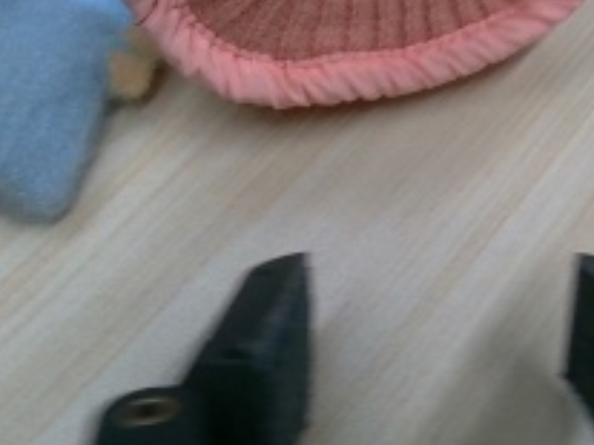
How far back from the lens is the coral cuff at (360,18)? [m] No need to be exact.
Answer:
0.13 metres
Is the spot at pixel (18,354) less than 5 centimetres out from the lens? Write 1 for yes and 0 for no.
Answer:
0
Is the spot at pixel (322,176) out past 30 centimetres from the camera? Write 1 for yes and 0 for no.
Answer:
0
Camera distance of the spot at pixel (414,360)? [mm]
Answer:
109 millimetres
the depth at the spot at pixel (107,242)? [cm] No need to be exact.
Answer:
13 centimetres
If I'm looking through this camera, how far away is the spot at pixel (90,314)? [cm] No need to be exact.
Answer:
12 centimetres
